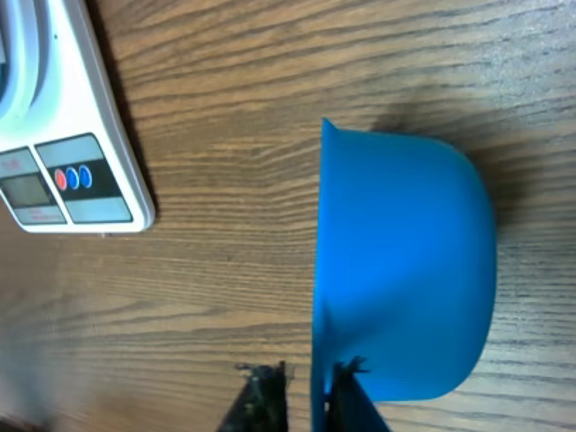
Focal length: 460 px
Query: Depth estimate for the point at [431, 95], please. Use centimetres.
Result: 16.8 cm.
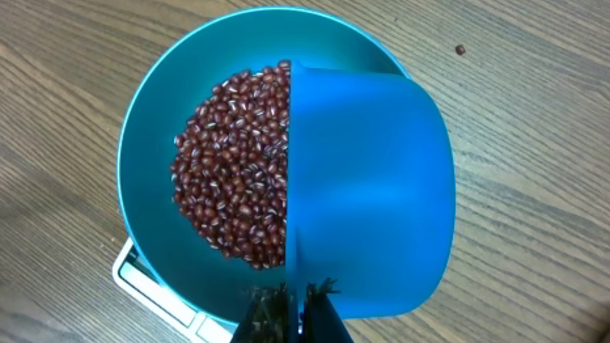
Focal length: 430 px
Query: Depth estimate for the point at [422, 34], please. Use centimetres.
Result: 31.0 cm.
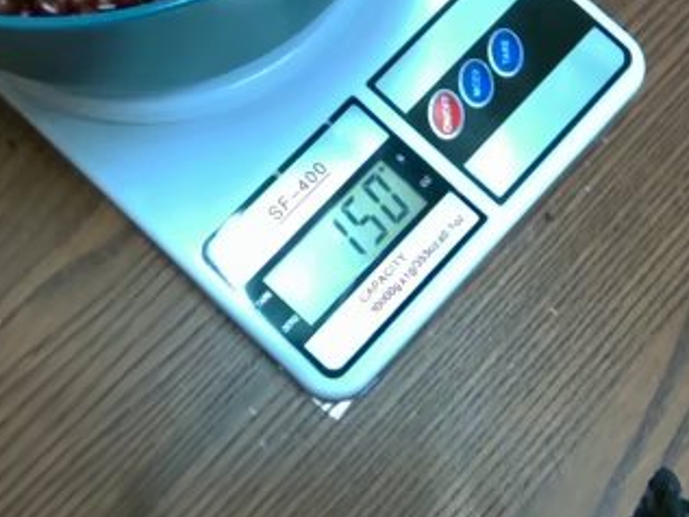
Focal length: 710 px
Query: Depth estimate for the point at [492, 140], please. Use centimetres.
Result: 22.2 cm.
